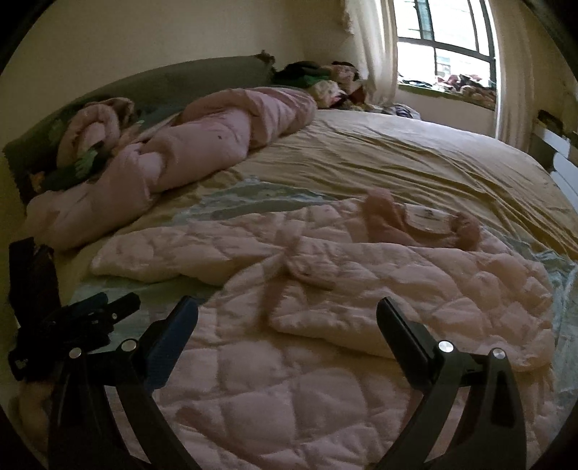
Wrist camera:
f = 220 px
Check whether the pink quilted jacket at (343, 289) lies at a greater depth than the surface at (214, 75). nope
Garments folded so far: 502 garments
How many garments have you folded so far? 502 garments
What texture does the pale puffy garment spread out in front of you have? Wrinkled and puffy
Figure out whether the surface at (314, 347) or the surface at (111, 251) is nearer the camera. the surface at (314, 347)
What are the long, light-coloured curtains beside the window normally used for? They are used to block light and give privacy.
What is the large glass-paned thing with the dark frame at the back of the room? A window
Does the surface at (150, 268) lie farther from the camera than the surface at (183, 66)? nope
